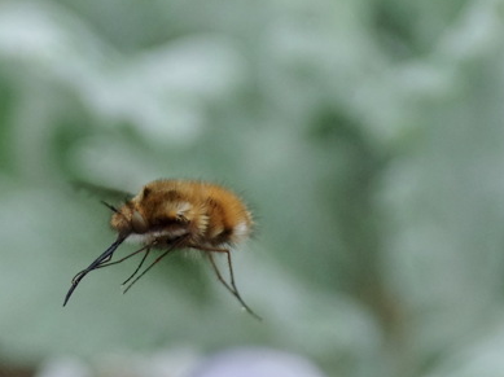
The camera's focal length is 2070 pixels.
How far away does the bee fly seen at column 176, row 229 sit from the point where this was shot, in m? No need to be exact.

0.14 m

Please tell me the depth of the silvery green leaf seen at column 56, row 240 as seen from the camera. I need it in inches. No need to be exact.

9 in

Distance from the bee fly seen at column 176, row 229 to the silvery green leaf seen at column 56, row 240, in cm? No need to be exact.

9 cm

